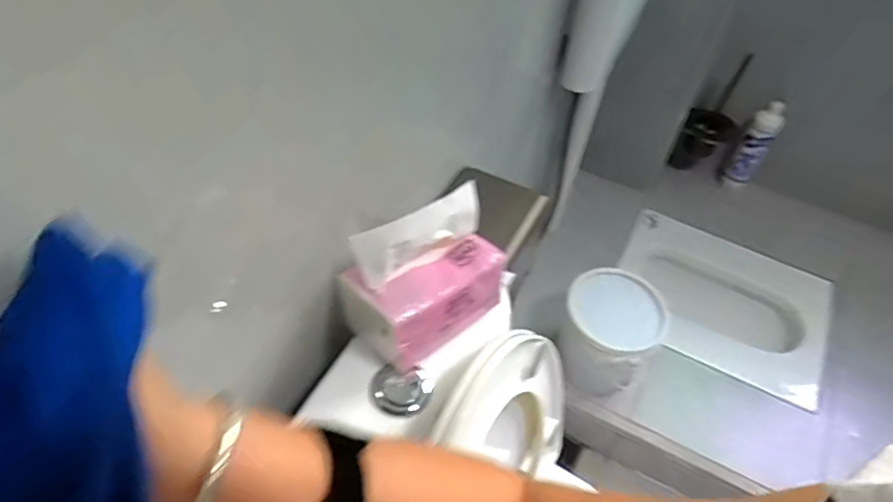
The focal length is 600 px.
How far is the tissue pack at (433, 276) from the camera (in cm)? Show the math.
Edges: (346, 322), (502, 250)
True span: about 17.2 cm
Span in pixels = sqrt((502 - 346)^2 + (322 - 250)^2) = 172 px
Distance = focal length * true span / span in pixels = 600 * 17.2 / 172 = 60.0 cm
